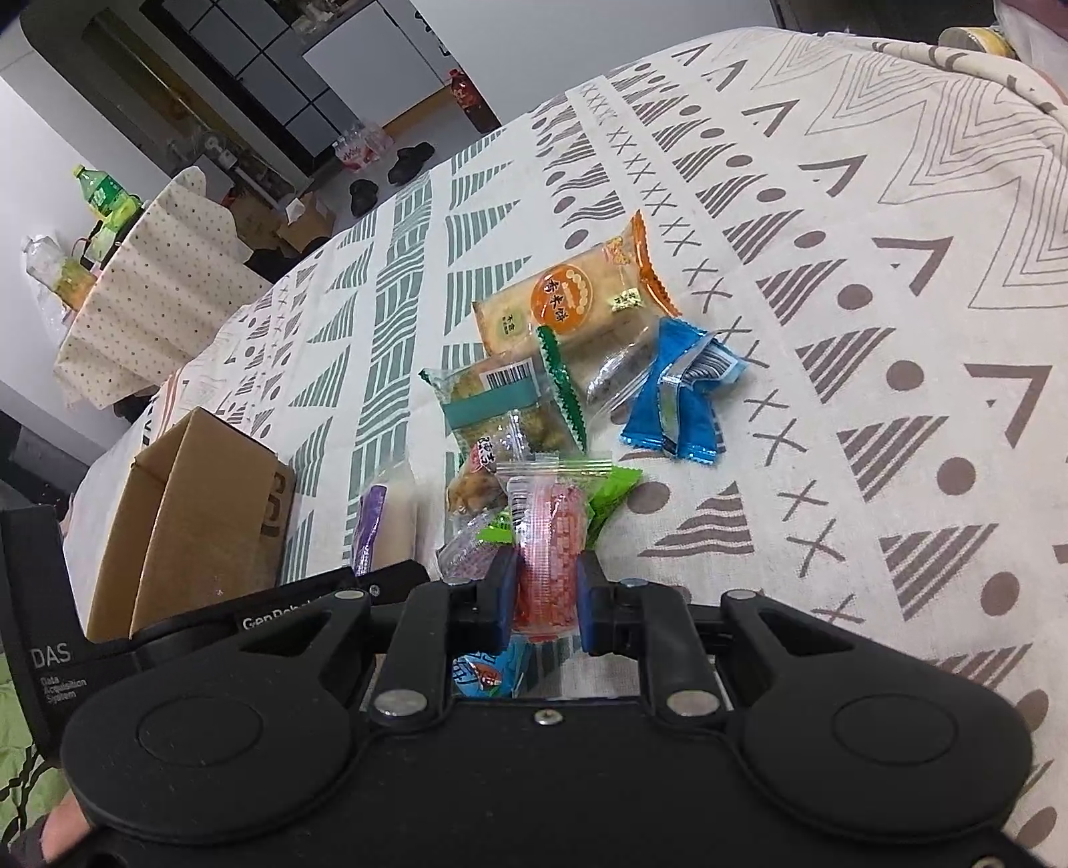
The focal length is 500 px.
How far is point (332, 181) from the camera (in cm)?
235.1
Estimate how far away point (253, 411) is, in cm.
46.0
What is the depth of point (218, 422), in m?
0.283
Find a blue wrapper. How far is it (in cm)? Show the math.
Pixel: (673, 417)
Edge pixels: (667, 453), (709, 334)
Apparent size = sqrt((709 - 667)^2 + (453 - 334)^2) = 126 px
Physical size ≈ 5.4 cm
Distance = focal length * physical size / apparent size = 500 * 5.4 / 126 = 21.4 cm
